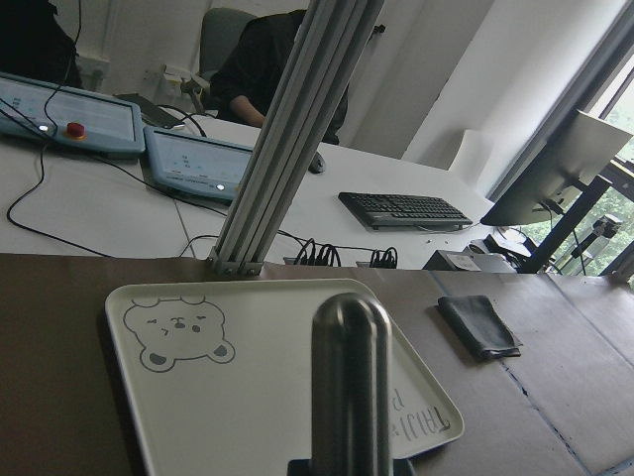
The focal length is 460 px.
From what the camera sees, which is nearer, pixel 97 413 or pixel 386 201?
pixel 97 413

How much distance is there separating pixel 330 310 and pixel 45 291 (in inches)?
17.41

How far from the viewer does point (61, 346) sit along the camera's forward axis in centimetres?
41.9

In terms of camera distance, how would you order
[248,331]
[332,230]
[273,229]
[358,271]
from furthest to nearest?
[332,230] → [358,271] → [273,229] → [248,331]

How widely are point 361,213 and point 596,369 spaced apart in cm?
56.7

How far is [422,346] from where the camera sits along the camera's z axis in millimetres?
660

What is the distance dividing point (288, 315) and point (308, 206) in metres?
0.48

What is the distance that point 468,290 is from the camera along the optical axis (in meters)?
0.85

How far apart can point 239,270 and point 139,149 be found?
0.41 m

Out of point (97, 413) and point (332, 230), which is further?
point (332, 230)

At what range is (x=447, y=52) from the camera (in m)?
2.33

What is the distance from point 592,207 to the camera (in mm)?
1198

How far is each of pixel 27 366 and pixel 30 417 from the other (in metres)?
0.05

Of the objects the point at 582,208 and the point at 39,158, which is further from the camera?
the point at 582,208

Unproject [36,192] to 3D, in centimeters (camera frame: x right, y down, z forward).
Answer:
(-41.9, -7.1, 68.5)

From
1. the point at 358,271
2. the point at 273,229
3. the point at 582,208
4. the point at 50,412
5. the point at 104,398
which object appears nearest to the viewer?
the point at 50,412

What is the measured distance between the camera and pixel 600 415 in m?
0.73

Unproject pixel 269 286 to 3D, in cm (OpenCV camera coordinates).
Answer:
(-6.2, 5.9, 60.2)

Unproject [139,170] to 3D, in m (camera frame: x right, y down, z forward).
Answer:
(-0.329, -0.130, 0.851)

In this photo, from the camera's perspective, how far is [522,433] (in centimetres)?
61.1

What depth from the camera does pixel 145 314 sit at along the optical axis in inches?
19.12

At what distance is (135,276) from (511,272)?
32.51 inches

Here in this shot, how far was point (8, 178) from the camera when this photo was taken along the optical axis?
683 millimetres
